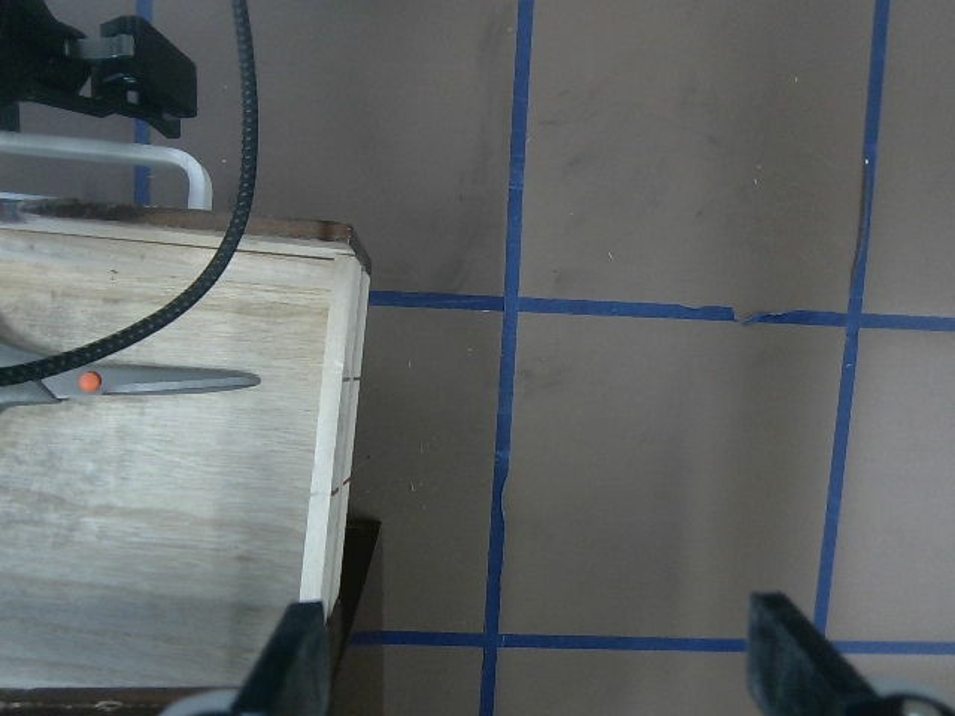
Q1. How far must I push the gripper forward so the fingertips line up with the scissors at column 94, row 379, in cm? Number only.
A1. 18.7

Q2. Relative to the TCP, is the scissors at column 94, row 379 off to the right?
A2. no

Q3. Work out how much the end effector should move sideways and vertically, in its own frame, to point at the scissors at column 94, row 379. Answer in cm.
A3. left by 20.6, then up by 2.9

